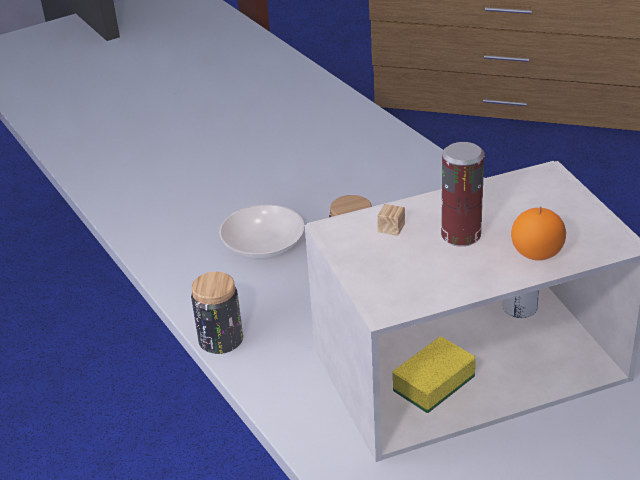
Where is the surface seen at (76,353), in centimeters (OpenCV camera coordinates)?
(-58.1, 27.1, 253.2)

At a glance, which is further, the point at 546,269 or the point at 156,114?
the point at 156,114

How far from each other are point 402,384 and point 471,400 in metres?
0.099

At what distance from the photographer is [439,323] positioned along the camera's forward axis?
1.616 meters

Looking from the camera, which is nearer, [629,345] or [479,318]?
[629,345]

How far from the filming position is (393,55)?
10.688 ft

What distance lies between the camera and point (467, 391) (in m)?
1.495

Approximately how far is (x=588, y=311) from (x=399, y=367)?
0.304 m

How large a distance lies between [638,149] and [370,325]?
6.802 feet

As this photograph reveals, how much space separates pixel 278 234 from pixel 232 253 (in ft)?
0.292

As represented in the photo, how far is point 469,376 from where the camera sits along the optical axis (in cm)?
150.5

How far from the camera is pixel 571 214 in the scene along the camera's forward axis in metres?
1.449

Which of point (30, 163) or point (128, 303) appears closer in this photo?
point (128, 303)

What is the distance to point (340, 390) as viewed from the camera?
1.502 meters

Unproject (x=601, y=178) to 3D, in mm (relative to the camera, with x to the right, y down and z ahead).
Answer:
(799, -175, 3013)

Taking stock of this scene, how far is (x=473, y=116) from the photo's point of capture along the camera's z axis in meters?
3.337

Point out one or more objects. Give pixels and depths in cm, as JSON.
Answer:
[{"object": "cube", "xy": [391, 219], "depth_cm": 141.8}, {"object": "bowl", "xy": [261, 230], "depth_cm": 184.9}]

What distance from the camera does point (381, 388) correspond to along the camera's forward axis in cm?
150.9
